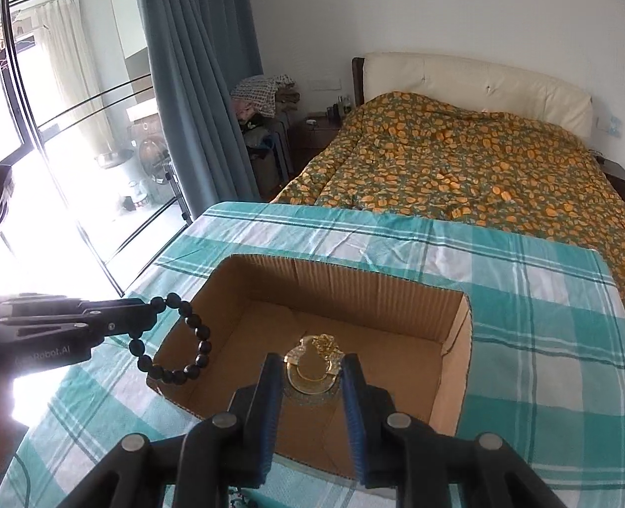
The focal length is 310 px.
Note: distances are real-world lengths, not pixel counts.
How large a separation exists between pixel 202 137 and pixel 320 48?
3.851 feet

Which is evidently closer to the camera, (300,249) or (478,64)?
(300,249)

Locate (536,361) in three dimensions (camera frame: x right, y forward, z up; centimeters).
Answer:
(27.8, 28.6, -12.6)

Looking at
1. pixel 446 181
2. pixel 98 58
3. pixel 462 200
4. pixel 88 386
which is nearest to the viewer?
pixel 88 386

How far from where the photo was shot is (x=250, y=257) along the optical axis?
0.37 metres

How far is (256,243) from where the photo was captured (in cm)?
55.5

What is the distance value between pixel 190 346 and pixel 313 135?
2.11m

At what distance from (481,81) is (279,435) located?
2083mm

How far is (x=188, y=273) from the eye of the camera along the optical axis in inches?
20.27

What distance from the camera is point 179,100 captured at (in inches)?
55.05

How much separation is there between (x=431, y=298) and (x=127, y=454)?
0.978ft

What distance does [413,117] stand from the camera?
162.3cm

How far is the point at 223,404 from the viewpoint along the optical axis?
1.022ft

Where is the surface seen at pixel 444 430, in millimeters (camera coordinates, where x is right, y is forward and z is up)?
(110, 205, -143)

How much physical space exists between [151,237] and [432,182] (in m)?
1.73

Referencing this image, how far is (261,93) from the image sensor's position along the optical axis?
196.1 cm

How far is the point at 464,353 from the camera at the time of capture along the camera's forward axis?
0.24m

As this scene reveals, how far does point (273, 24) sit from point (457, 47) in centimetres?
137.2

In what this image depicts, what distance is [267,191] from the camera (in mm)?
2271

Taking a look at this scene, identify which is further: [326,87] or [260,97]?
[326,87]

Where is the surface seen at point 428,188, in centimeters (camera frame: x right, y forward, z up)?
(48.1, 119.1, 27.9)

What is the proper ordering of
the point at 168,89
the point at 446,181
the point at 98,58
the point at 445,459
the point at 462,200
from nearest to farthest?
the point at 445,459 → the point at 462,200 → the point at 446,181 → the point at 168,89 → the point at 98,58

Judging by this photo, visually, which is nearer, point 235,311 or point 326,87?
point 235,311
